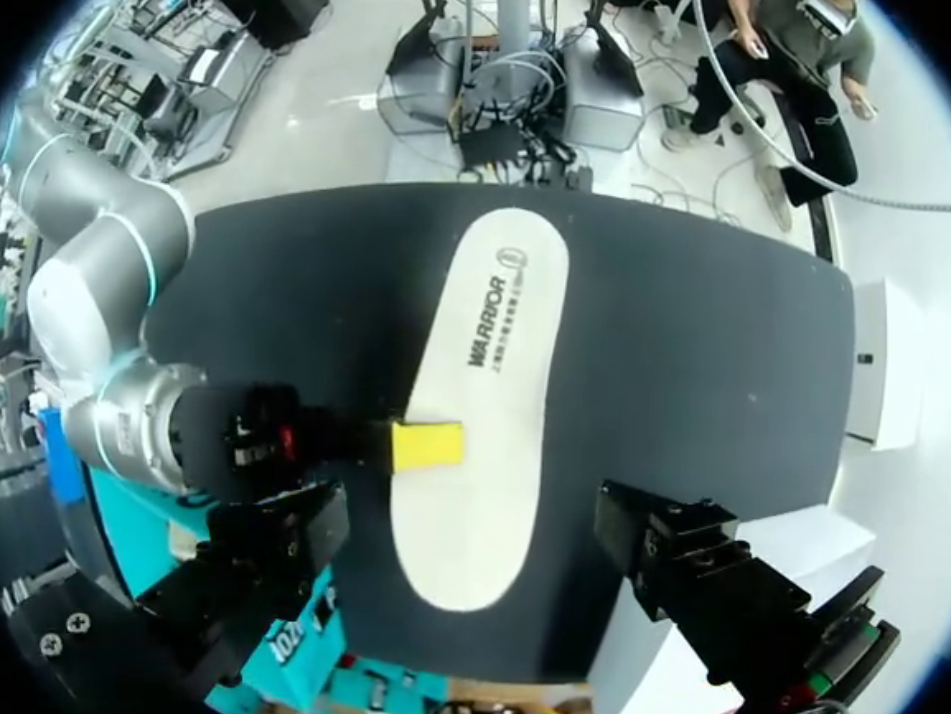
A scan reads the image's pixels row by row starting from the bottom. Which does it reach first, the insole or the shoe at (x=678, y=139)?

the insole

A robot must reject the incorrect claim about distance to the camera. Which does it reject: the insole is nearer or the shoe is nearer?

the shoe is nearer

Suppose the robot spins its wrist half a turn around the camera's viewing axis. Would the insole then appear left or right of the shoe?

right

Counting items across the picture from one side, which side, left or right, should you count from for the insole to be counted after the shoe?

right

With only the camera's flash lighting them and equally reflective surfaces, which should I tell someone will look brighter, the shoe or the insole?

the insole

